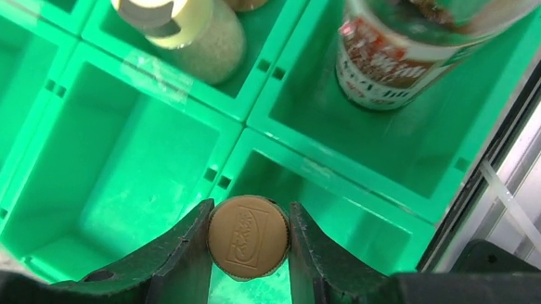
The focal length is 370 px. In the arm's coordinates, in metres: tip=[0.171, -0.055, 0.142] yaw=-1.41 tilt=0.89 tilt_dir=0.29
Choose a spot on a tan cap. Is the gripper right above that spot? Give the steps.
Tan cap: pixel (248, 236)
Where the gripper would land: (251, 211)
Error right in the picture ≈ 0.004 m
Error up in the picture ≈ -0.006 m
Picture right, in the arm's axes = (cos(yaw), sin(yaw)) = (cos(-1.41), sin(-1.41)) = (0.160, -0.987)
Picture up, in the arm's axes = (-sin(yaw), cos(yaw)) = (0.987, 0.160)
Move = error right * picture right + error up * picture up = 0.004 * (0.160, -0.987) + (-0.006) * (0.987, 0.160) = (-0.005, -0.005) m
Target = tip + move = (0.171, -0.055) + (-0.005, -0.005) = (0.166, -0.060) m
Distance to move = sqrt((-0.005)^2 + (-0.005)^2) = 0.007 m
Lined up (within 0.02 m)? 0.007 < 0.02, so yes
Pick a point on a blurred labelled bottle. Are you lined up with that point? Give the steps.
Blurred labelled bottle: pixel (405, 39)
Where the gripper would land: (251, 211)
Error right in the picture ≈ 0.058 m
Error up in the picture ≈ 0.063 m
Picture right, in the arm's axes = (cos(yaw), sin(yaw)) = (cos(-1.41), sin(-1.41)) = (0.160, -0.987)
Picture up, in the arm's axes = (-sin(yaw), cos(yaw)) = (0.987, 0.160)
Move = error right * picture right + error up * picture up = 0.058 * (0.160, -0.987) + 0.063 * (0.987, 0.160) = (0.071, -0.047) m
Target = tip + move = (0.171, -0.055) + (0.071, -0.047) = (0.242, -0.102) m
Distance to move = sqrt(0.071^2 + (-0.047)^2) = 0.085 m
Lined up (within 0.02 m)? 0.085 >= 0.02, so no
